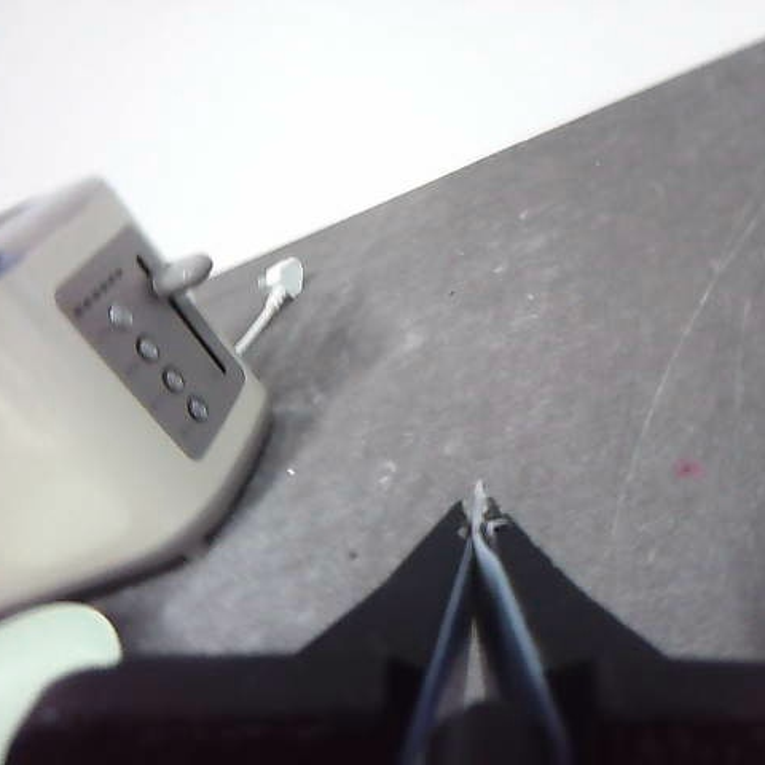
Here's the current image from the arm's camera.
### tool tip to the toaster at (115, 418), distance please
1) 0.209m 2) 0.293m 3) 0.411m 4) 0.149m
2

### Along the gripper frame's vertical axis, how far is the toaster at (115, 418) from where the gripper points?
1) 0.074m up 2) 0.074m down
2

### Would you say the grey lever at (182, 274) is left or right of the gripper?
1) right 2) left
2

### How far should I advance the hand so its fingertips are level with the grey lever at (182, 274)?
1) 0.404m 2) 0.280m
2

